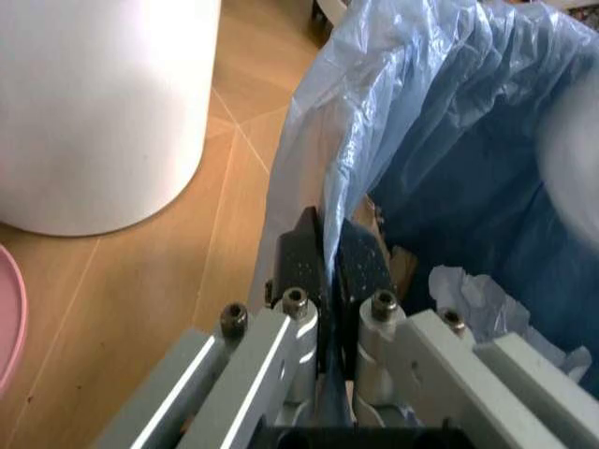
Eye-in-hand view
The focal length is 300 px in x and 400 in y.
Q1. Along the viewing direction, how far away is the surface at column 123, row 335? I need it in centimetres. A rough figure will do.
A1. 35

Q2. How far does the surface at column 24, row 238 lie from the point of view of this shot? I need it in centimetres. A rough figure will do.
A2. 35

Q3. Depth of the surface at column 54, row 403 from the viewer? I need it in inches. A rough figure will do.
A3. 12

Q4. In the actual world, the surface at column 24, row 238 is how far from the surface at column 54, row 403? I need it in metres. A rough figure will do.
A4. 0.15

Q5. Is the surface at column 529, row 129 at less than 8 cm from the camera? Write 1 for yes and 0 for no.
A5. 0

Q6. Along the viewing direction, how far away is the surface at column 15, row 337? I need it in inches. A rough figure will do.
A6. 12

